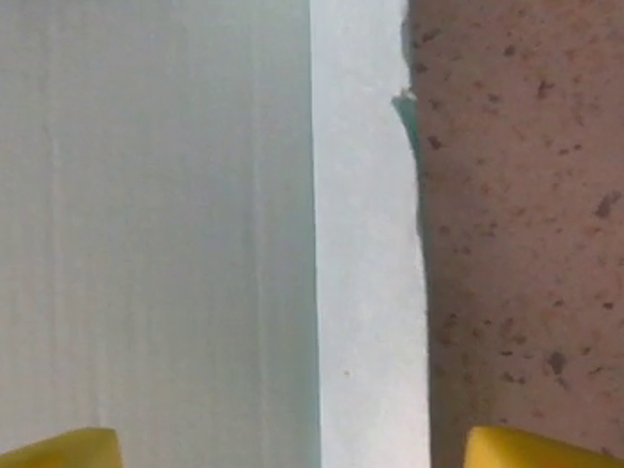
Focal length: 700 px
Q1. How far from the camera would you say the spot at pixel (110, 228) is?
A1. around 0.141 meters

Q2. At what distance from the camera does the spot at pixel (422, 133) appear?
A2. around 0.138 meters

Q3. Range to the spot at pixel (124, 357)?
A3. around 0.143 meters

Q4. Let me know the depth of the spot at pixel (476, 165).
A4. around 0.138 meters

